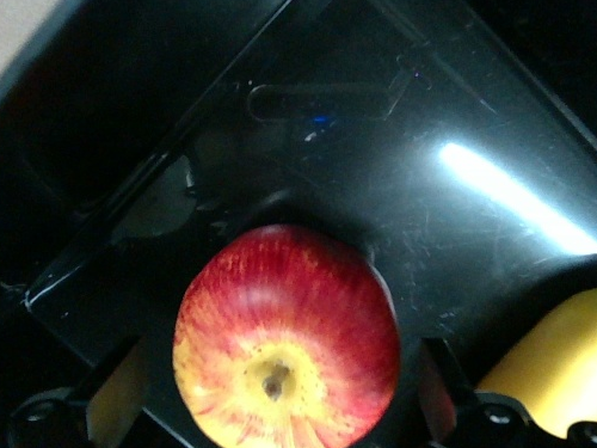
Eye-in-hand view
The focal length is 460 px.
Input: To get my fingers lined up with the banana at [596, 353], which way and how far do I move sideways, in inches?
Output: 4.3 in right.
